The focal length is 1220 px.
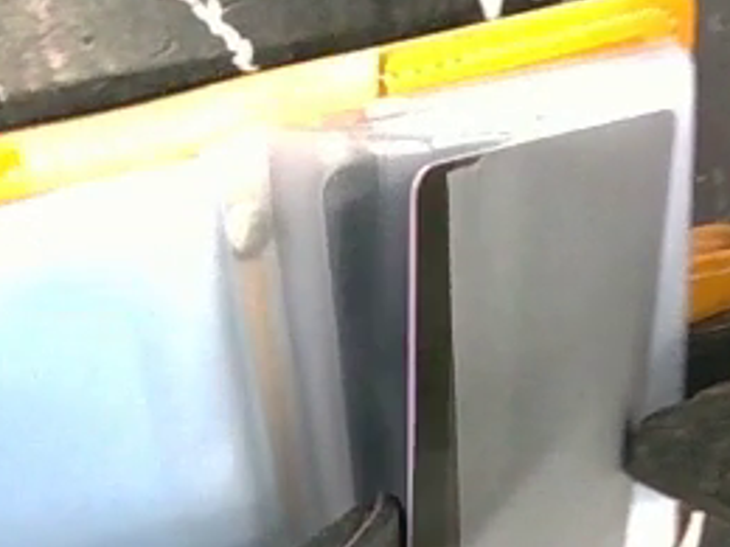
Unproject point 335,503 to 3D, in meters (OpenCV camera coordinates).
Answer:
(-0.003, 0.030, 0.161)

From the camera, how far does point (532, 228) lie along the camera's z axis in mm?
150

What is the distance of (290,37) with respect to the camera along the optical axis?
146 millimetres

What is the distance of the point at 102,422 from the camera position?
13.8 cm

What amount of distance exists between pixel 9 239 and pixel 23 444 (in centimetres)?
2.1

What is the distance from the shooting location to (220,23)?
0.140 m

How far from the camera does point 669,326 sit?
0.175 metres

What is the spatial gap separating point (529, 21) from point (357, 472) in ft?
0.207

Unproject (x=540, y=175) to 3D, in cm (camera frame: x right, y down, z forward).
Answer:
(2.2, -1.2, 14.8)

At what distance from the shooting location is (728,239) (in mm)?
197

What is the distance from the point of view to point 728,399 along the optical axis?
0.538ft

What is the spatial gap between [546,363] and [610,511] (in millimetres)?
35

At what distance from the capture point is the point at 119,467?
0.462 feet

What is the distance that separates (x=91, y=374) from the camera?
0.137 meters

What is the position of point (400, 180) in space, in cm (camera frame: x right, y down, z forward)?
(0.4, -1.0, 13.9)

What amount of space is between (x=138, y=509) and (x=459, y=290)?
44 millimetres

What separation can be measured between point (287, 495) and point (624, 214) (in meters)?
0.057
